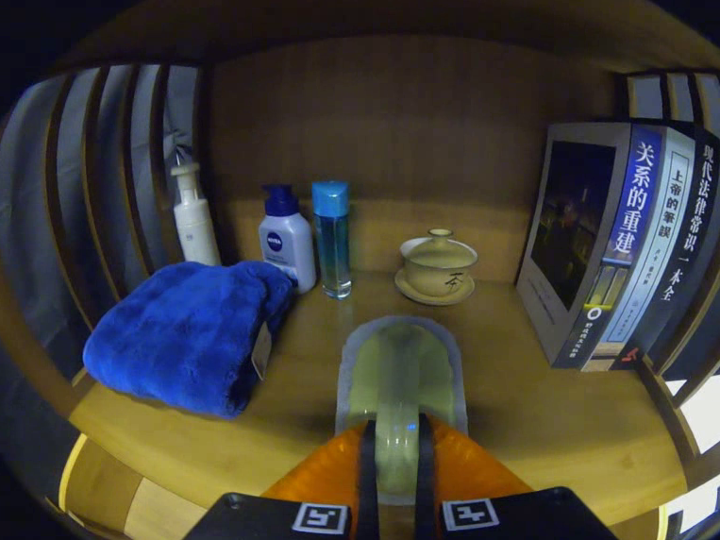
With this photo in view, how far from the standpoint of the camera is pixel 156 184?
288 mm

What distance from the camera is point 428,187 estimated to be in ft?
1.166

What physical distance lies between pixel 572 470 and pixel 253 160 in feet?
1.654

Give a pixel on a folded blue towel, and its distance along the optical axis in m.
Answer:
(185, 334), 0.190 m

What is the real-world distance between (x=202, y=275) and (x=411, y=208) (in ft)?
0.853

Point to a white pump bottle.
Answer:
[195,221]

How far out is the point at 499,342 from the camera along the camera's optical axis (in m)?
0.252

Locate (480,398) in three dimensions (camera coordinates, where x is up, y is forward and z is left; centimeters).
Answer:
(-10.9, 19.2, -8.7)

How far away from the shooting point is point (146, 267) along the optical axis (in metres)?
0.287

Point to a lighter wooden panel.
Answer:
[157,514]

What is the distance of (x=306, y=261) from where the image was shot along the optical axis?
0.350 metres

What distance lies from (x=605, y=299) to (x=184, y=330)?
1.030ft

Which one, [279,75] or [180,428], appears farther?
[279,75]

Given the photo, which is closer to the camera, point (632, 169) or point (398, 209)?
point (632, 169)

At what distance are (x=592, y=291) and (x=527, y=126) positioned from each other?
24.9 cm

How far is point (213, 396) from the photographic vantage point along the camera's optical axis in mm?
177

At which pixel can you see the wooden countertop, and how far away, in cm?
(558,429), 15.0 cm

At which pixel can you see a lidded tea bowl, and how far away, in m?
[437, 266], 0.309 m

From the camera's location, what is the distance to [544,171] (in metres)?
0.274

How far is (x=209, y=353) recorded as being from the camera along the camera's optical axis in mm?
184

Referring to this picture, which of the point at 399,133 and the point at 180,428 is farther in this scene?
the point at 399,133

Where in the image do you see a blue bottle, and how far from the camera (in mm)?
[332, 235], 319 mm

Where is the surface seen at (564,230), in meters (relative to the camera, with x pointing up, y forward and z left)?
(0.045, 0.228, -0.183)
